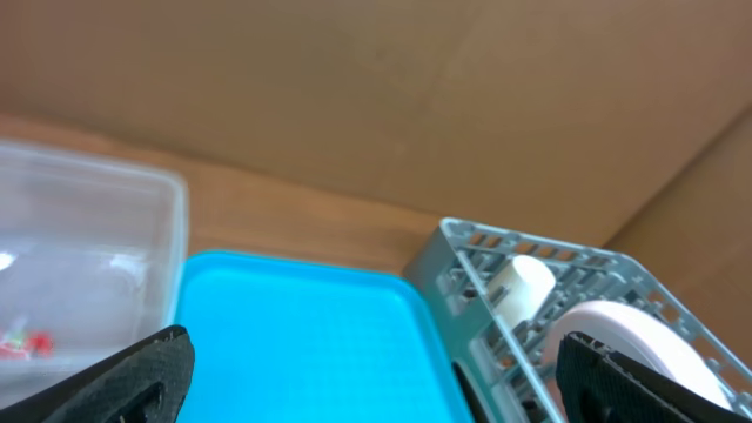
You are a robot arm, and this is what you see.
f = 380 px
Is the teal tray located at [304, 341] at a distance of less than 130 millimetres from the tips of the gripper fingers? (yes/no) No.
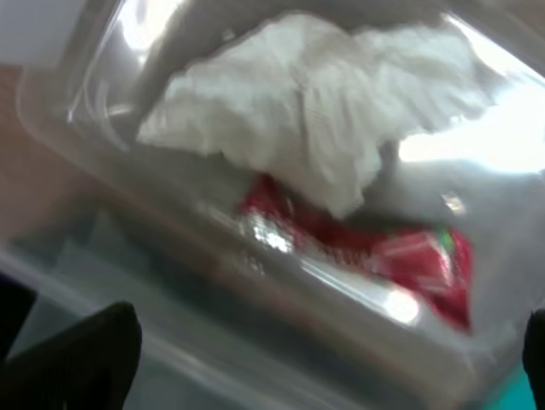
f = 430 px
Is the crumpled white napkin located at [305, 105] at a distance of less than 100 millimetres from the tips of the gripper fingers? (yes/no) No.
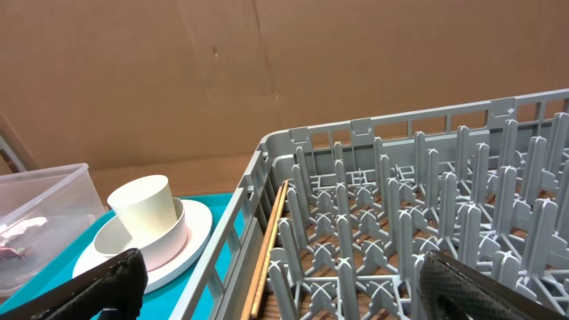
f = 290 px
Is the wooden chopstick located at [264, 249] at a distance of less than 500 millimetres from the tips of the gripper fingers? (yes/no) Yes.
